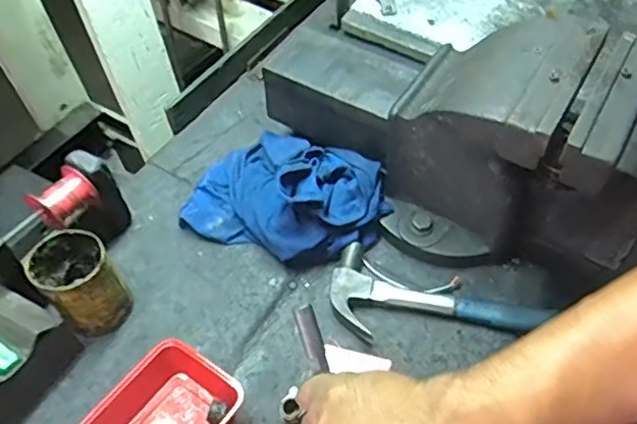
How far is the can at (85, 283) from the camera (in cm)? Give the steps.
Edges: (43, 237), (124, 321)
True size: about 13.4 cm
Apparent size = sqrt((124 - 43)^2 + (321 - 237)^2) = 117 px
Focal length: about 590 px
Depth = focal length * true size / apparent size = 590 * 13.4 / 117 = 67.6 cm
